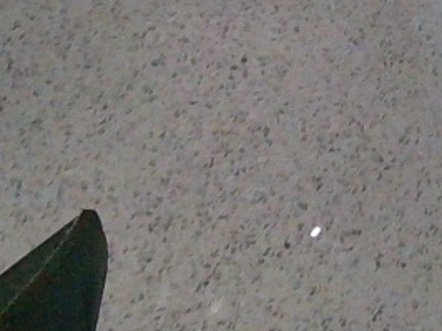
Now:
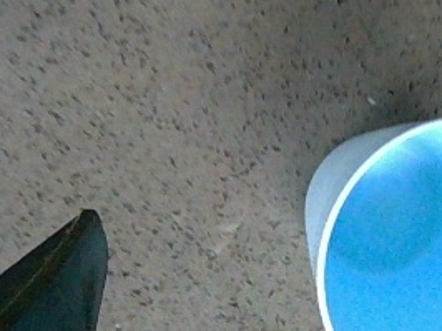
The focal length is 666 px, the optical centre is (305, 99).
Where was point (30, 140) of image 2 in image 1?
out of view
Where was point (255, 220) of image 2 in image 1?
out of view
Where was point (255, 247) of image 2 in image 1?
out of view
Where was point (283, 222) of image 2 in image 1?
out of view
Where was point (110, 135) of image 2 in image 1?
out of view
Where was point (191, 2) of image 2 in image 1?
out of view
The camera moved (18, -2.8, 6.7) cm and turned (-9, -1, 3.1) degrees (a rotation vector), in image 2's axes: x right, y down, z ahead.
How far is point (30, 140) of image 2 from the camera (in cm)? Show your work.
In image 1: out of view, so can't triangulate
Depth ≈ 22.6 cm
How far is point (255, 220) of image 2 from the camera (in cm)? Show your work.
In image 1: out of view, so can't triangulate
Depth ≈ 23.9 cm
